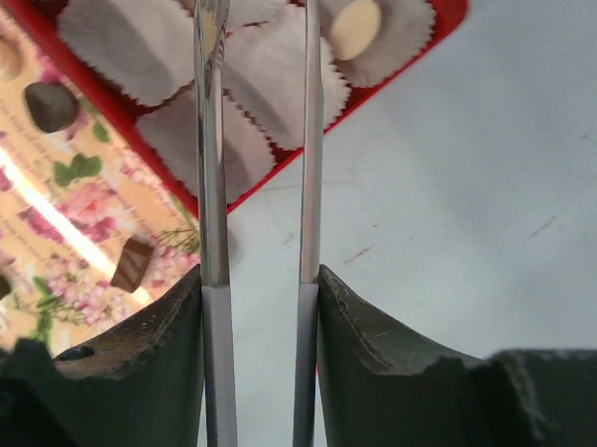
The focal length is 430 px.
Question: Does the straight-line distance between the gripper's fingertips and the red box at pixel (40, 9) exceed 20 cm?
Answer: yep

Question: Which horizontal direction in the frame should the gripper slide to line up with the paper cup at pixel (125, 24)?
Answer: left

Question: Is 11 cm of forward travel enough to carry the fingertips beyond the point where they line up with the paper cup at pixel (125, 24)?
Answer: nope

